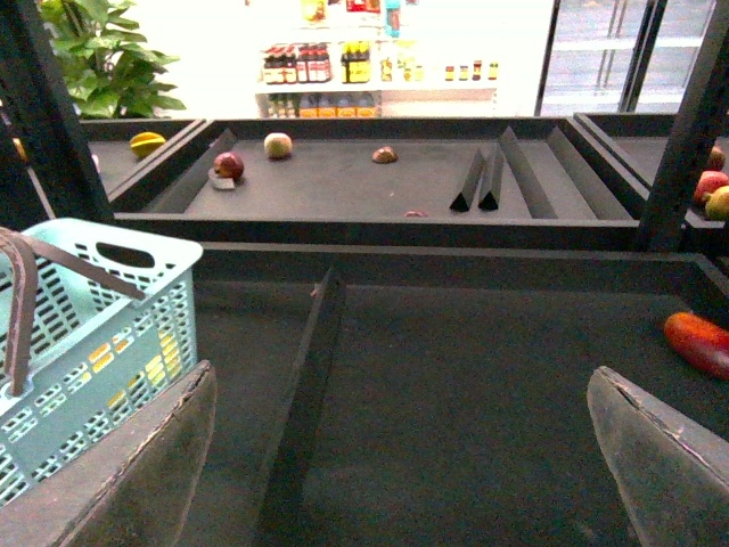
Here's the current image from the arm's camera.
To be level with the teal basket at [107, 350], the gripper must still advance 25cm.
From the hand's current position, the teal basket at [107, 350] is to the left.
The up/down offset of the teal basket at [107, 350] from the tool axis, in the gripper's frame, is 19cm down.
